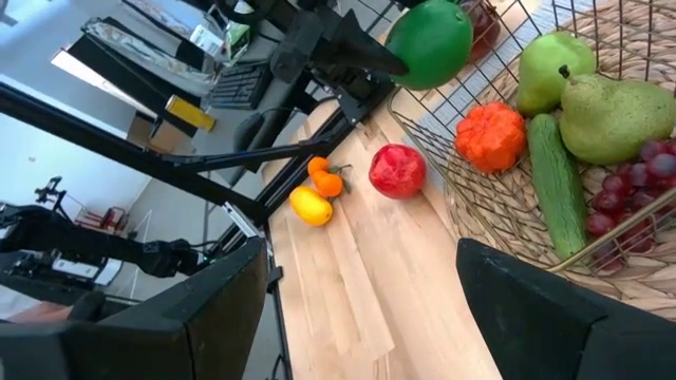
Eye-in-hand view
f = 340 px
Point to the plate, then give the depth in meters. not in frame
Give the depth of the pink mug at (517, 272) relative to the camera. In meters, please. pink mug not visible
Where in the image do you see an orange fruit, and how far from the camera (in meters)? (491, 135), 0.377 m
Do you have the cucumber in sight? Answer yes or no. yes
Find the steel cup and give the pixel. no steel cup visible
